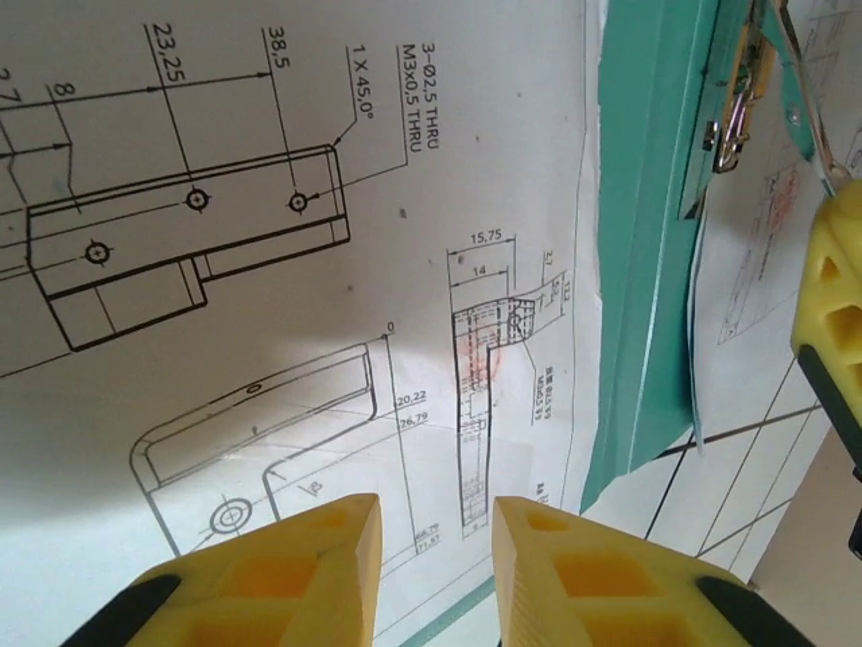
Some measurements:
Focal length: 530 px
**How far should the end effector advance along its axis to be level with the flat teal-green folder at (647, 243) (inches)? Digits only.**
3.5

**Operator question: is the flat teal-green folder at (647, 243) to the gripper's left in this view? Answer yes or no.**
no

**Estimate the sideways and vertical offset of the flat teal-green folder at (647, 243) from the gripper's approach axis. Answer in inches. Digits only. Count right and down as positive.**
[2.5, -0.9]

